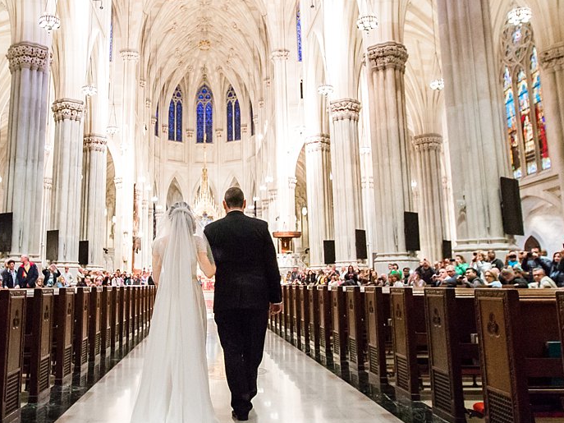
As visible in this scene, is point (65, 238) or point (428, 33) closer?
point (65, 238)

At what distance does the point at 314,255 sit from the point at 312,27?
9.74m

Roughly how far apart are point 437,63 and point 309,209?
28.8 feet

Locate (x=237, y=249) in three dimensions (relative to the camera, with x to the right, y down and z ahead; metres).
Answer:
(-0.37, 0.28, 4.40)

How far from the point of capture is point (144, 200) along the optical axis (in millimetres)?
38277

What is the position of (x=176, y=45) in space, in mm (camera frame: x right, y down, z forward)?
(-7970, -12452, 40464)

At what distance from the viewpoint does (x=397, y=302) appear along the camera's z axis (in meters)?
5.70

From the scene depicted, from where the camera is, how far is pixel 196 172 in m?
45.7

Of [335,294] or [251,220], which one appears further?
[335,294]

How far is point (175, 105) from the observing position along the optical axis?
4570 centimetres

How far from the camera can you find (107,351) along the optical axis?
9144mm

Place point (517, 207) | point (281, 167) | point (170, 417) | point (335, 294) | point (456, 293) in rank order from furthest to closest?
point (281, 167) > point (517, 207) > point (335, 294) > point (456, 293) > point (170, 417)

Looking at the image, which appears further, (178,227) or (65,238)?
(65,238)

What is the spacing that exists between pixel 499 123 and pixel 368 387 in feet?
22.4

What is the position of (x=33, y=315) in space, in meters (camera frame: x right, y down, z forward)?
(-2.34, 0.97, 5.08)

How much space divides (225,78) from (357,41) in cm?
2699

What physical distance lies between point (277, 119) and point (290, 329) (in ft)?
66.0

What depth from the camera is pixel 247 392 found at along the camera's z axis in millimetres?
4612

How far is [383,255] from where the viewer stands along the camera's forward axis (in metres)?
15.2

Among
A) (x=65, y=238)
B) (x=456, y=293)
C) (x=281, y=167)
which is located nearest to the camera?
(x=456, y=293)

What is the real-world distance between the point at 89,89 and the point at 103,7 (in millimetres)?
6880

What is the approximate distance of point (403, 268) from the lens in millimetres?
14723

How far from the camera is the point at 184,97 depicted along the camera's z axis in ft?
150
